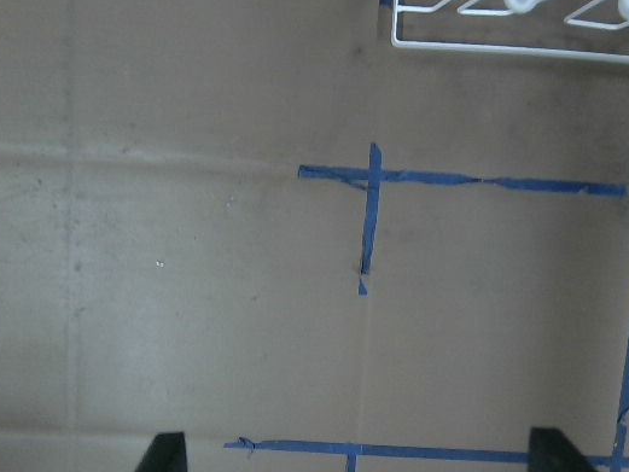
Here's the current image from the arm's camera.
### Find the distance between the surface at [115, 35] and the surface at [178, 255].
18.5 cm

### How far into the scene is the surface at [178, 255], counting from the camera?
47.5 cm

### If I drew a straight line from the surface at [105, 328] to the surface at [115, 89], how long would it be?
20.1 cm

